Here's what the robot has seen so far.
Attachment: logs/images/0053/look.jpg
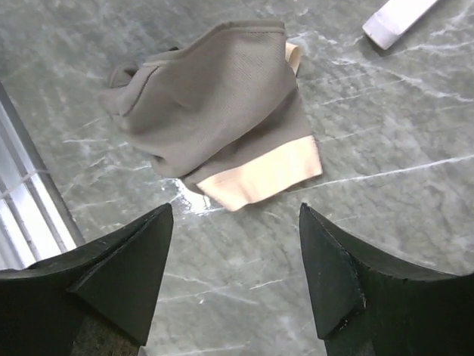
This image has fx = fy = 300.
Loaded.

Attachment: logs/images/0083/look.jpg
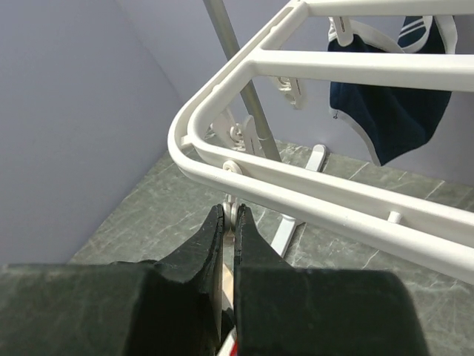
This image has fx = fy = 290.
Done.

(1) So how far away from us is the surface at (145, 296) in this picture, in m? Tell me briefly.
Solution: The surface at (145, 296) is at a depth of 0.038 meters.
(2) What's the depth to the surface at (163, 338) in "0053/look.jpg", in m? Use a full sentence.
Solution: The photo places the surface at (163, 338) in "0053/look.jpg" at a depth of 0.281 meters.
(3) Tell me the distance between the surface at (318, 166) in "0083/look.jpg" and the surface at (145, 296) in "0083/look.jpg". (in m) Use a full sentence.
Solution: The direct distance between the surface at (318, 166) in "0083/look.jpg" and the surface at (145, 296) in "0083/look.jpg" works out to 0.681 meters.
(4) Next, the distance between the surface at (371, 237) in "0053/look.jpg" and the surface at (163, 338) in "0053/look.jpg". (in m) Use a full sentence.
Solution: Measured point to point, the surface at (371, 237) in "0053/look.jpg" and the surface at (163, 338) in "0053/look.jpg" are 0.214 meters apart.
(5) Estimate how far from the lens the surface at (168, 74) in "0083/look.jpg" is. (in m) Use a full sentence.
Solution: The surface at (168, 74) in "0083/look.jpg" appears at a camera distance of 0.921 meters.
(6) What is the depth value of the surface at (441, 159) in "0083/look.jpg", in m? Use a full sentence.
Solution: The surface at (441, 159) in "0083/look.jpg" is at a depth of 0.541 meters.
